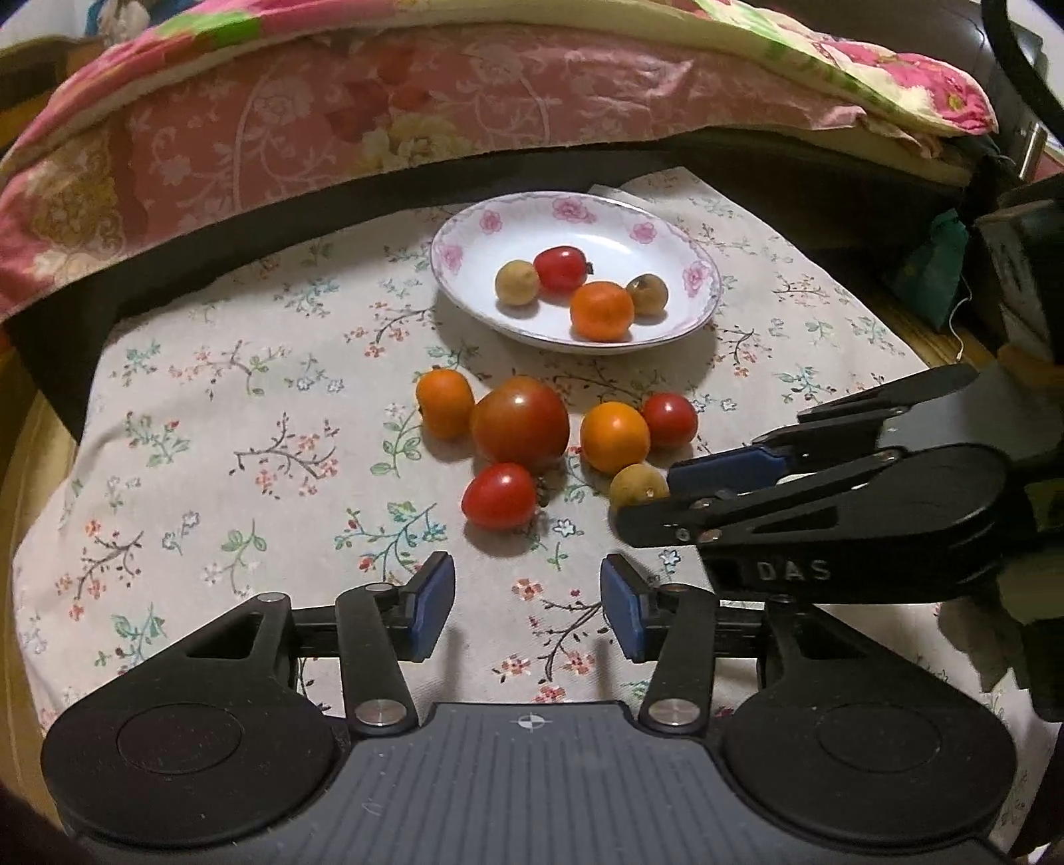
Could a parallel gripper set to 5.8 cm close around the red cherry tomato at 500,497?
yep
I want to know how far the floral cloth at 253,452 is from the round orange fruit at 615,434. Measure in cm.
~18 cm
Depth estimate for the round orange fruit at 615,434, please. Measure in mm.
~216 mm
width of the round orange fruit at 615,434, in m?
~0.03 m
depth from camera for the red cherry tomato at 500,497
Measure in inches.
~8 in
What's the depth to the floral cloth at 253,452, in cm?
~22 cm
